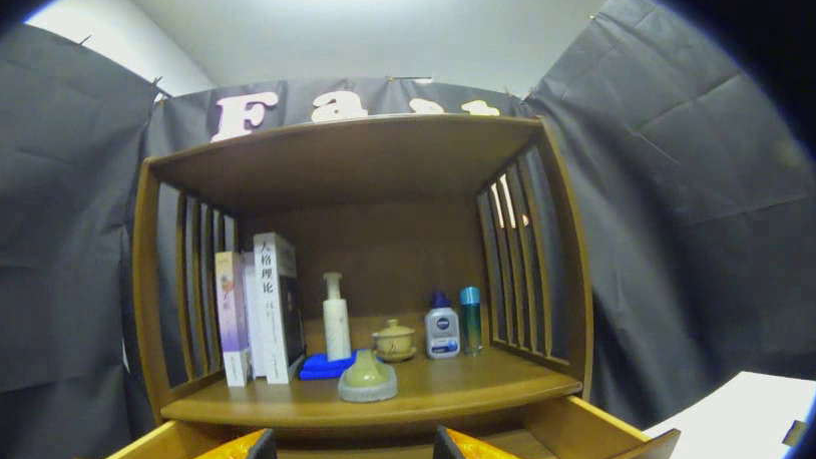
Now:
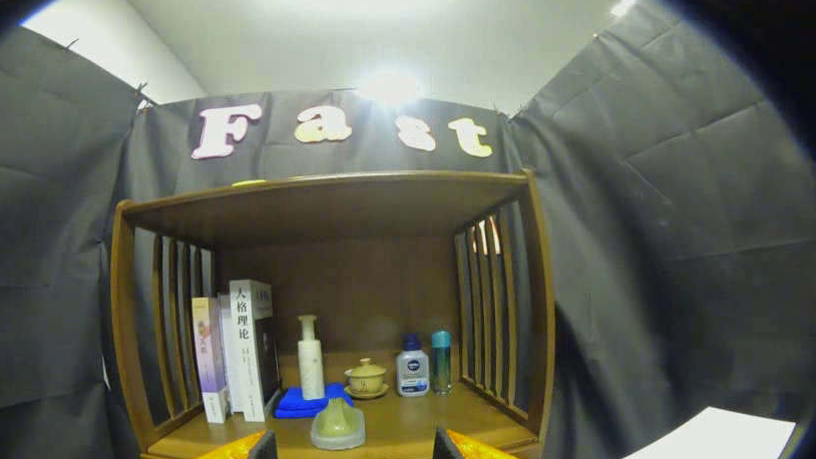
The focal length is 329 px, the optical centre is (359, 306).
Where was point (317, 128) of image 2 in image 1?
[333, 112]
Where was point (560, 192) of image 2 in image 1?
[577, 167]
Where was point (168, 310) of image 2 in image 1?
[191, 269]
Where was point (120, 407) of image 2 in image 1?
[139, 386]
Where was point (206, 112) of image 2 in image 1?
[222, 101]
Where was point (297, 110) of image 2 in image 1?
[312, 96]
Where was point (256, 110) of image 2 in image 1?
[272, 97]
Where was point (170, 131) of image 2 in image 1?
[188, 120]
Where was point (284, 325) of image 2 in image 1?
[308, 292]
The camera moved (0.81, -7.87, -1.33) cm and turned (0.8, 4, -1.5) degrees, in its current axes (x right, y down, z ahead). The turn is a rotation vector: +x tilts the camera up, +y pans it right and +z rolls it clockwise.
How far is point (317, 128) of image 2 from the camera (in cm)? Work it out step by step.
In image 1: (333, 112)
Lens distortion: too large to triangulate
Depth ≈ 120.0 cm
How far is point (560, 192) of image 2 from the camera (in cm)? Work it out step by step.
In image 1: (577, 167)
Lens distortion: too large to triangulate
Depth ≈ 113.2 cm
